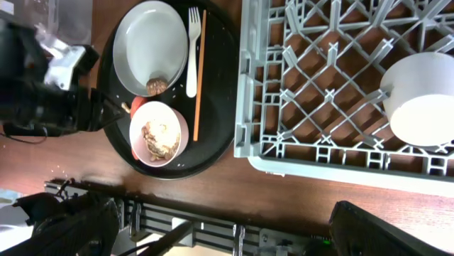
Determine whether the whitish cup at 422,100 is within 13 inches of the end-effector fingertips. Yes.
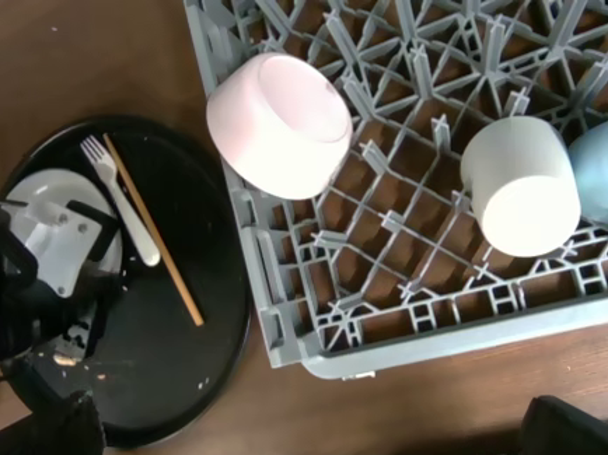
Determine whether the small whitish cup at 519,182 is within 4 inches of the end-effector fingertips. No.
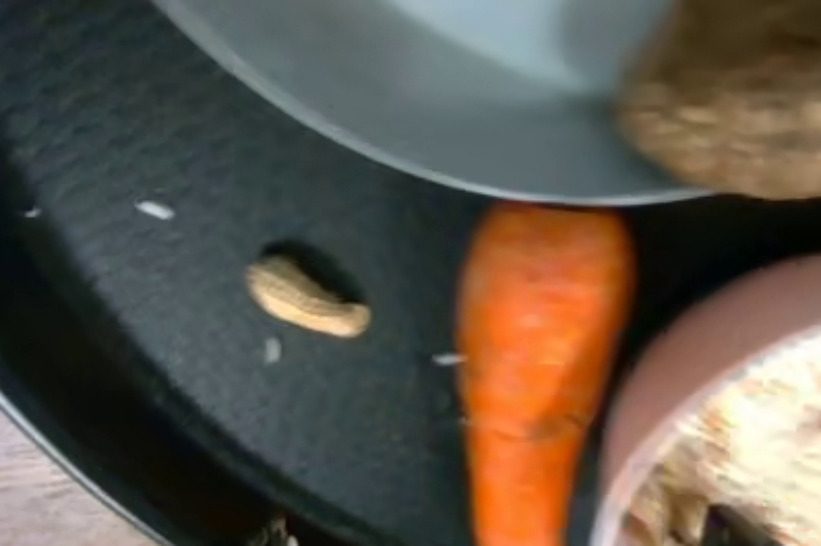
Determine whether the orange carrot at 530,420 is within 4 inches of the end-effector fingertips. Yes.
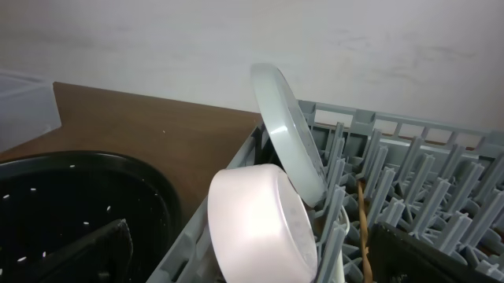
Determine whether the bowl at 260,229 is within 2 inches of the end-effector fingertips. No.
